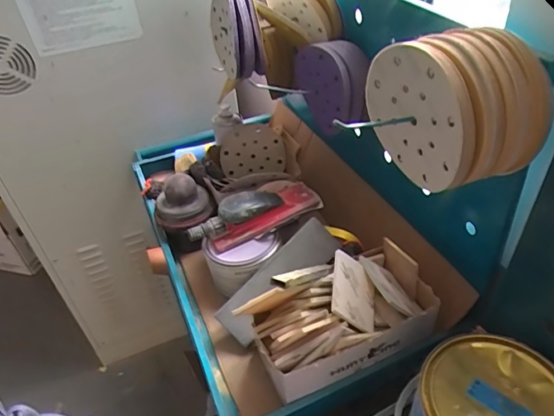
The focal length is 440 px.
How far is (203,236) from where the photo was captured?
0.718 m

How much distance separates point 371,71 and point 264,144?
47.8 centimetres

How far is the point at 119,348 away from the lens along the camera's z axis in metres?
1.470

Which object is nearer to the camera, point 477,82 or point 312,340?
point 477,82

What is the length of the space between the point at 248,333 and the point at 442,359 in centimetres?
30.1

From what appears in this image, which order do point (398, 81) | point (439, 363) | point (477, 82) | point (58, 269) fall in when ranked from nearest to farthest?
point (477, 82), point (398, 81), point (439, 363), point (58, 269)

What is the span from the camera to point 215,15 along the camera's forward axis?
0.686 m

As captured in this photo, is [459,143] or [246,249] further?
[246,249]

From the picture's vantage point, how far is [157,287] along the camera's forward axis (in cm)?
140.0

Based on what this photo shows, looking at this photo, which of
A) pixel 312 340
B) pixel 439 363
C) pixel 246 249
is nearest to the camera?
pixel 439 363

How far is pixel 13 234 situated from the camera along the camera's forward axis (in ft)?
5.688

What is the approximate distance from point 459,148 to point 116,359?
1.426 meters

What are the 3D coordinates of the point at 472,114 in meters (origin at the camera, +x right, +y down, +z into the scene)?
(0.160, -0.077, 0.358)

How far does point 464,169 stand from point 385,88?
117mm

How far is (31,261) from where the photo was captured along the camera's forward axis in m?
1.816

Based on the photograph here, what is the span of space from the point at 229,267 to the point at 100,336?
36.38 inches

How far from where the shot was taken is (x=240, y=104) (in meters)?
1.039

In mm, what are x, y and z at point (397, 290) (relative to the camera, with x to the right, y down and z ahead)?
(174, 119, 629)

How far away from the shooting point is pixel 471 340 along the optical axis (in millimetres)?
488

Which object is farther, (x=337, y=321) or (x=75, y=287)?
(x=75, y=287)

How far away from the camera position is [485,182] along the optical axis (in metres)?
0.658

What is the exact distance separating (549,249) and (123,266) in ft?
3.766

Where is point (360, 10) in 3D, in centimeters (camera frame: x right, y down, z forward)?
(12.3, -29.0, 64.7)
